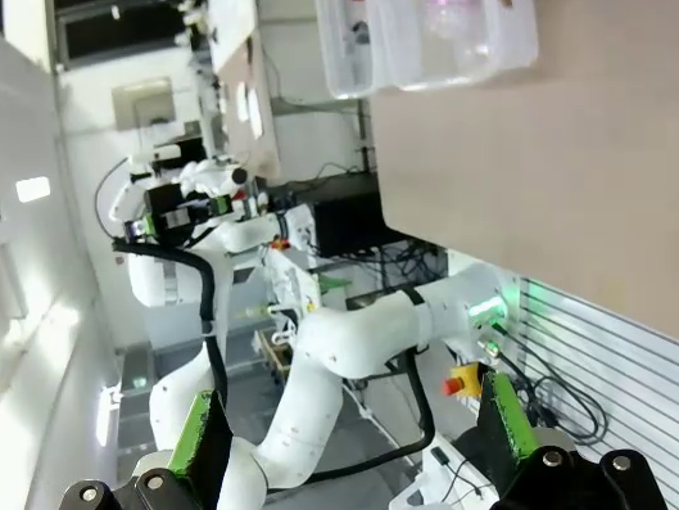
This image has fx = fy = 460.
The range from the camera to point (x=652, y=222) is 0.41 meters.
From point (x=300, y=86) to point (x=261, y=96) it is 0.43 meters.
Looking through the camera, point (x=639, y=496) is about 0.08 meters away.
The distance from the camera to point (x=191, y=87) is 4.15 meters.
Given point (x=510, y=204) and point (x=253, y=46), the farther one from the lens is point (x=253, y=46).
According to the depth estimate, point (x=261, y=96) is 1.62 meters from the camera.
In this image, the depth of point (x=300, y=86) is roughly 1.99 meters.
